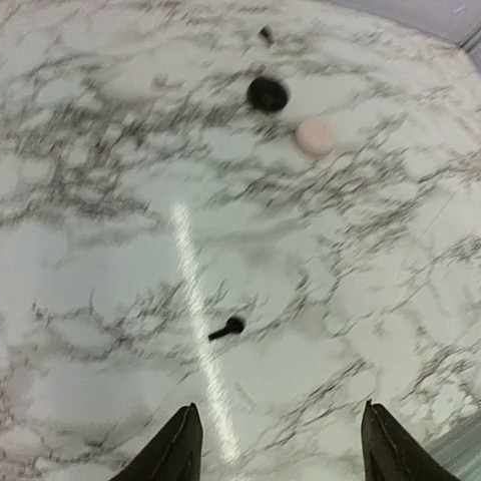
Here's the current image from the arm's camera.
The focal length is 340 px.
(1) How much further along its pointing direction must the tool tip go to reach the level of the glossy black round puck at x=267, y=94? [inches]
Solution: 15.0 in ahead.
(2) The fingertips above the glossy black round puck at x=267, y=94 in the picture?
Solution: No.
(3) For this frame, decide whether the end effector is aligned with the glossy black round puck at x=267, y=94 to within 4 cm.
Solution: no
